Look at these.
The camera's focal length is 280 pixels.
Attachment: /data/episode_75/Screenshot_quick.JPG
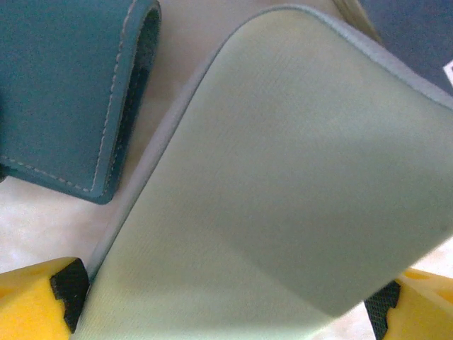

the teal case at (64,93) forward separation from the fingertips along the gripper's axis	1.2 centimetres
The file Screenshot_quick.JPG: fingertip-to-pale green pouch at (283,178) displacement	right: 1.5 centimetres, then up: 3.9 centimetres, then back: 0.6 centimetres
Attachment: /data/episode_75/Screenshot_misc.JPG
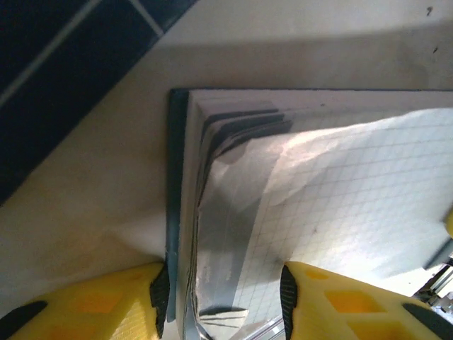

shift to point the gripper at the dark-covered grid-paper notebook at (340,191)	right: 3.3 centimetres, then up: 3.2 centimetres
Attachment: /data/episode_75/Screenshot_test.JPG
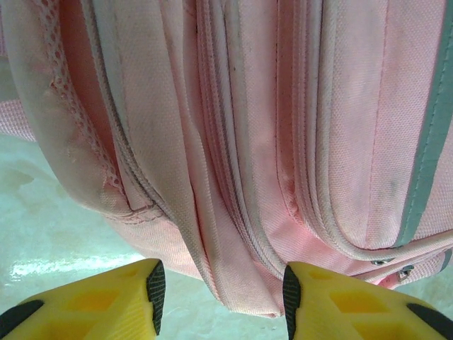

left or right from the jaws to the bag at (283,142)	right
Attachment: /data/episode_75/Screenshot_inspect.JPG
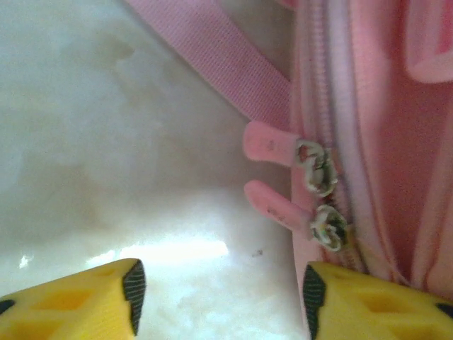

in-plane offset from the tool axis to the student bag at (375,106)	right: 4.1 centimetres, then up: 5.5 centimetres
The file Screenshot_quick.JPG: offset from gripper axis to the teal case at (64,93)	left: 4.6 centimetres, then up: 5.7 centimetres
